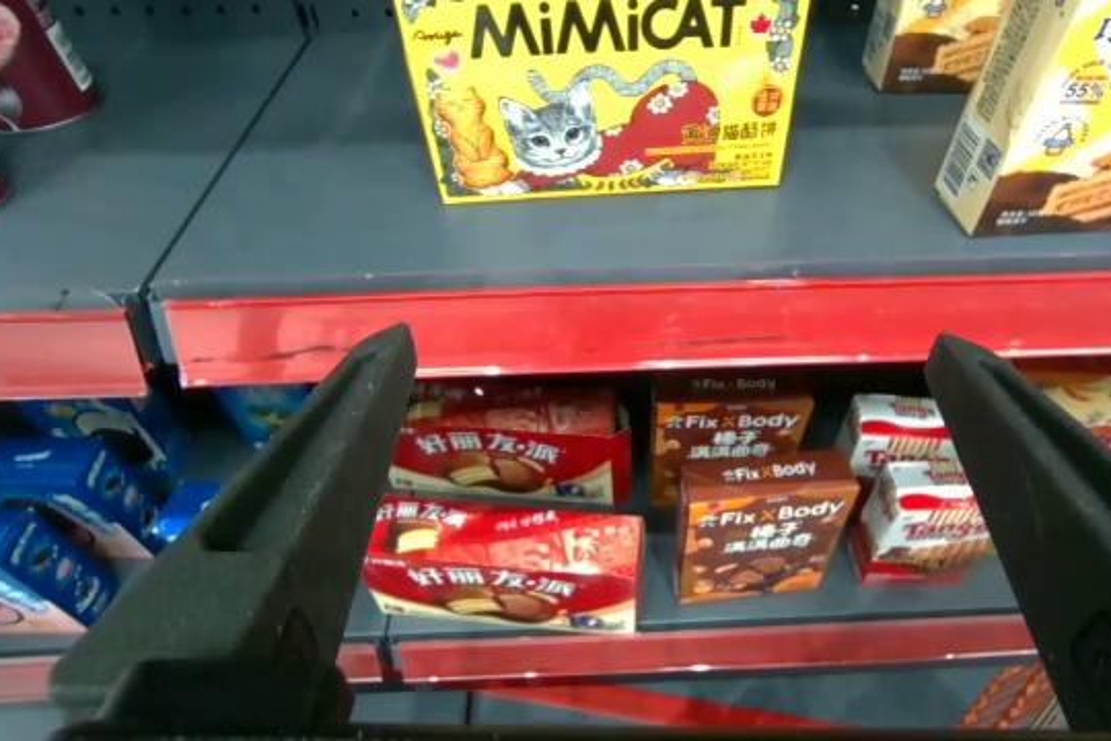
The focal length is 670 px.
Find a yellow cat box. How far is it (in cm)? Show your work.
Position in the image: (593, 95)
Edges: (418, 101), (793, 101)
Span in the image = 793 - 418 = 375 px
Actual span ~ 18.4 cm
Distance = focal length * actual span / span in the image = 670 * 18.4 / 375 = 32.9 cm
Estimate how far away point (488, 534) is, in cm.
54.9
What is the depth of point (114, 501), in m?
0.60
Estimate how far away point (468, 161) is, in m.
0.34
